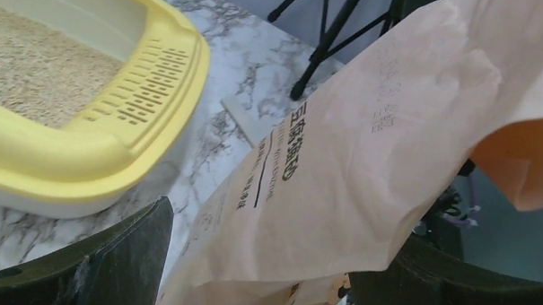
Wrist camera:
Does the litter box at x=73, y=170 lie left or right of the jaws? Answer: Pretty sure it's left.
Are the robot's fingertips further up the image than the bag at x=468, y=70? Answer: No.
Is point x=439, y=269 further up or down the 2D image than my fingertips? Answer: Point x=439, y=269 is further down in the 2D image.
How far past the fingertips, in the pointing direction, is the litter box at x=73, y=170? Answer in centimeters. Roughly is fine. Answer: Approximately 6 cm.
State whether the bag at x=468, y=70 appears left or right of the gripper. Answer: Looks like right.
